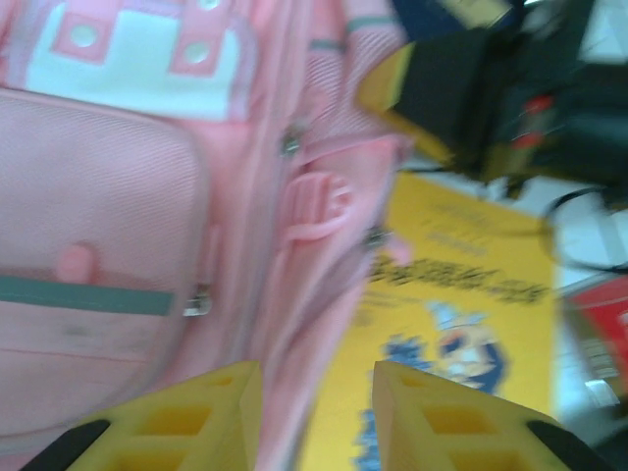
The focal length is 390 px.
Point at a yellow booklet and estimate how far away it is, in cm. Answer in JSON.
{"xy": [465, 314], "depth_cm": 23.7}
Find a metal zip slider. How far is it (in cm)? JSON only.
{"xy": [199, 306], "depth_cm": 19.2}
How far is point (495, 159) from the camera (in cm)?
16.8
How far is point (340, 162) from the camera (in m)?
0.207
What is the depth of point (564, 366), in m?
0.250
